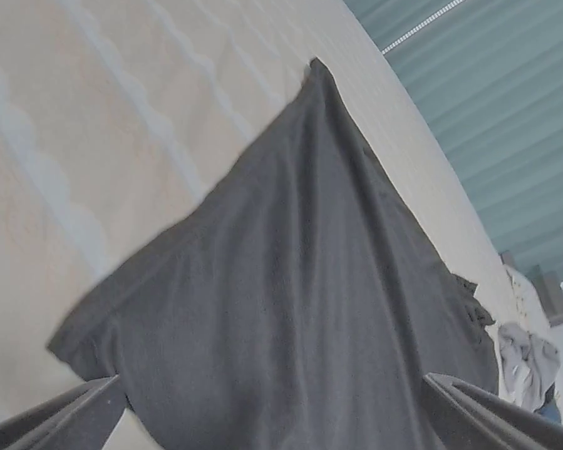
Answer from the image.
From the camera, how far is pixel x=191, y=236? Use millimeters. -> 161 mm
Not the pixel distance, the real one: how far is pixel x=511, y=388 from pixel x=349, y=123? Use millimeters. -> 711 mm
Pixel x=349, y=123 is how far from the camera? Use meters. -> 0.385 m
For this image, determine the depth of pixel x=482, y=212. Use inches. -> 65.9 in
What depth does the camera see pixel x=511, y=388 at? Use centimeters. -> 61.1 cm
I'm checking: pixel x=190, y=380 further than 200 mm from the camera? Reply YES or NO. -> NO
